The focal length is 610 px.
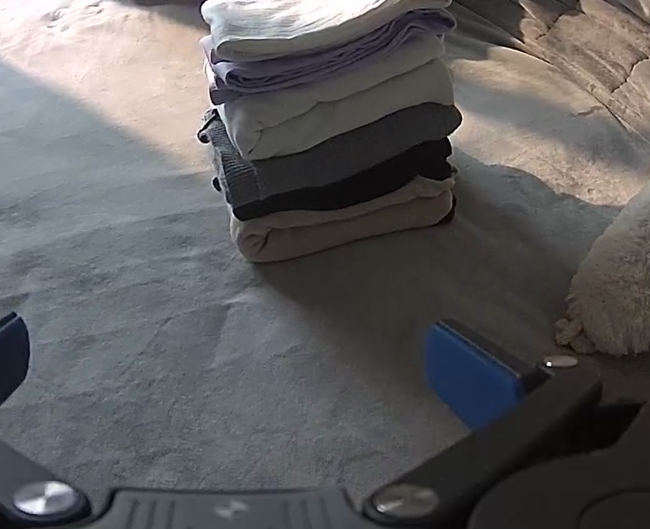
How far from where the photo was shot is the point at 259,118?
436 millimetres

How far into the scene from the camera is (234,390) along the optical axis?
42.9cm

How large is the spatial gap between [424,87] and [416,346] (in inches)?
7.64

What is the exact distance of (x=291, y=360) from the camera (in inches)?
17.52

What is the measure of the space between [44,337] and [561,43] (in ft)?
2.103

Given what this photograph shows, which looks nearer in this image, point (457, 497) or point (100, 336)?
point (457, 497)

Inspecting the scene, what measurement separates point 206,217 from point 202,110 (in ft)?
0.625

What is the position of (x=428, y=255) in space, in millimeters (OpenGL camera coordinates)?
(86, 6, -511)

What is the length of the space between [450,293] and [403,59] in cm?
18.2

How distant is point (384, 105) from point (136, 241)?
0.826 ft

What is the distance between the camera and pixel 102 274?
512mm

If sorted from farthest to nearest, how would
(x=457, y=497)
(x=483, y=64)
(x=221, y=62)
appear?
1. (x=483, y=64)
2. (x=221, y=62)
3. (x=457, y=497)

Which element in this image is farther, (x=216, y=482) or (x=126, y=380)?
(x=126, y=380)

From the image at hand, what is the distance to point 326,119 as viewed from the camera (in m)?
0.453

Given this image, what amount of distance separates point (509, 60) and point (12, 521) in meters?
0.742

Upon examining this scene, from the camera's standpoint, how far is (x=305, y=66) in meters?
0.417

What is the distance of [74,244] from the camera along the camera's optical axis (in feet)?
1.764

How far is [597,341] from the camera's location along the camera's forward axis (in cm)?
41.6

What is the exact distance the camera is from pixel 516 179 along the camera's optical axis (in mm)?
564

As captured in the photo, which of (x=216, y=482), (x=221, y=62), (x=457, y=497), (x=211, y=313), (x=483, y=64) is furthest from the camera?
(x=483, y=64)

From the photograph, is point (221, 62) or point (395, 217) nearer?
point (221, 62)

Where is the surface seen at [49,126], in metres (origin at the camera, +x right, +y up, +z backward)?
(-0.337, 0.165, -0.690)

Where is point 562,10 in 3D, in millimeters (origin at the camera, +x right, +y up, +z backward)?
(311, 303, -691)
